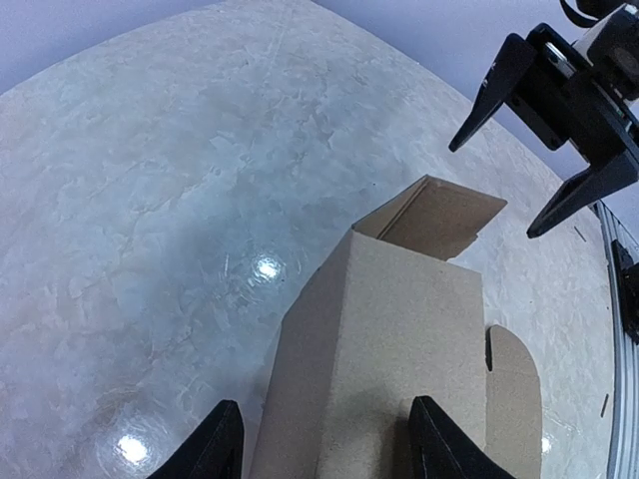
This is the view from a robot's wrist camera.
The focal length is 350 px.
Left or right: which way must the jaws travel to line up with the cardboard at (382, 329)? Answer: Right
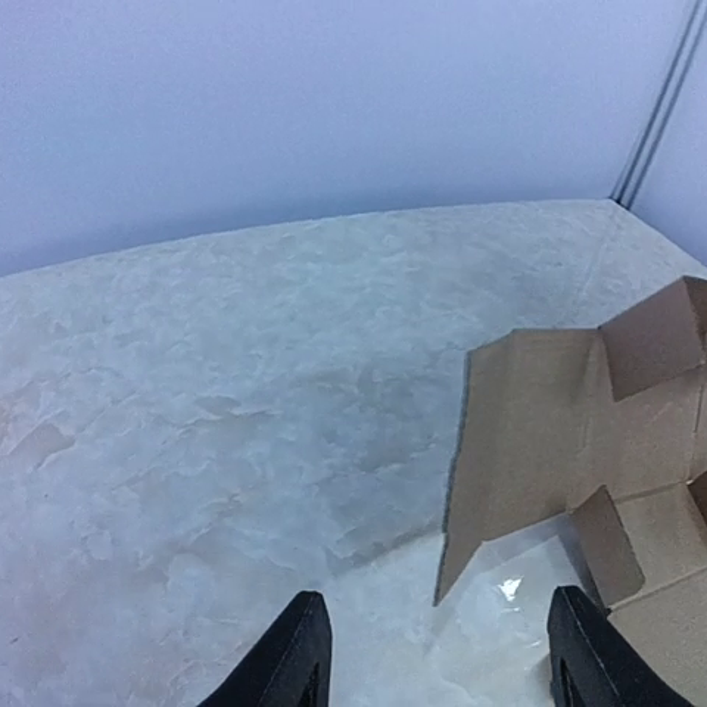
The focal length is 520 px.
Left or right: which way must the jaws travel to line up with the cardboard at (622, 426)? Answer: Right
